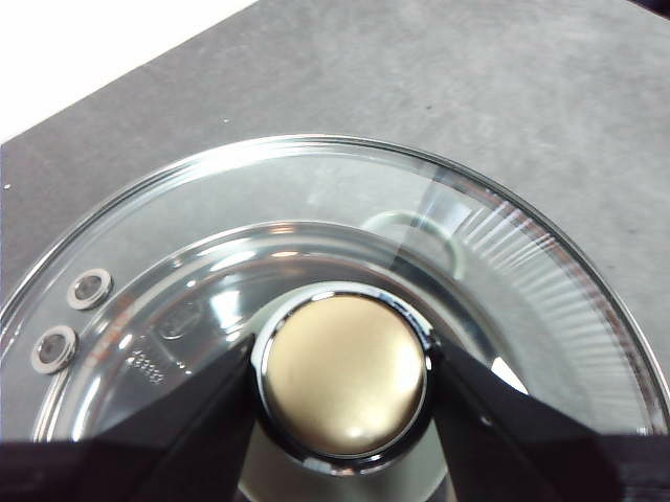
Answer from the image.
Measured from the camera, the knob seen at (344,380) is 10.5 centimetres away.
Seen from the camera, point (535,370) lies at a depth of 17.7 centimetres.
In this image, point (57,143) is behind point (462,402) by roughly 40.1 centimetres.
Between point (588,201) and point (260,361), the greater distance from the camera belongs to point (588,201).
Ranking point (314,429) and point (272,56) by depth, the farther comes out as point (272,56).
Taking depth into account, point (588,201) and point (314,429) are 46.6 centimetres apart.
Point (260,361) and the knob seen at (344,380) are 2.2 centimetres apart.
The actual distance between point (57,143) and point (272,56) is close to 26.2 centimetres.
